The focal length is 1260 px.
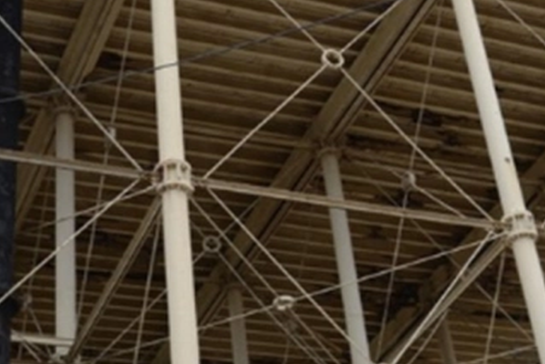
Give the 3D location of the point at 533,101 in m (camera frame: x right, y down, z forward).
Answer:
(5.02, -1.53, 24.01)

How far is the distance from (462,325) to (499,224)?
1461 centimetres

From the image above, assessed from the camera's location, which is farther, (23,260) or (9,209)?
(23,260)

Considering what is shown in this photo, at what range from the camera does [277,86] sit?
73.6 feet

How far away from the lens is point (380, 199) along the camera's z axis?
85.9 ft

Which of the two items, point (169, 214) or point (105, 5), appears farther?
point (105, 5)

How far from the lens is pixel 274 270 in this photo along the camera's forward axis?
27.8 metres

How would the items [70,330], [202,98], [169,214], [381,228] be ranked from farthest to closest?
[381,228] → [202,98] → [70,330] → [169,214]

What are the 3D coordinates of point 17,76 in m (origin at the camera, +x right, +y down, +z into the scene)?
(-3.52, -1.47, 17.57)

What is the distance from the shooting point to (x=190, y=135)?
76.9 ft

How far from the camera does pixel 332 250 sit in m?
27.8

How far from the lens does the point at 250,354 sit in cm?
3129

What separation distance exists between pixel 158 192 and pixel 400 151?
10481 millimetres

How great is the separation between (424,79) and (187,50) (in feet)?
15.1

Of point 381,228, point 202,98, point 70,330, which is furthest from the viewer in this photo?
point 381,228

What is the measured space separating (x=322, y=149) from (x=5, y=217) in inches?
303

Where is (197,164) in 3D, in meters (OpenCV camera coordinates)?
(-1.46, -0.34, 24.73)

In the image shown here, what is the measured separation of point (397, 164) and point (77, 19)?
7.52 metres

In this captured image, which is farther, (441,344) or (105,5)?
(441,344)

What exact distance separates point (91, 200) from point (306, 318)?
7503 millimetres

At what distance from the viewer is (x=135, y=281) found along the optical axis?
2760cm

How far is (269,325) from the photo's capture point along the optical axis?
97.6 feet

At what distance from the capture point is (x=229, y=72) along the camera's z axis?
71.8 feet
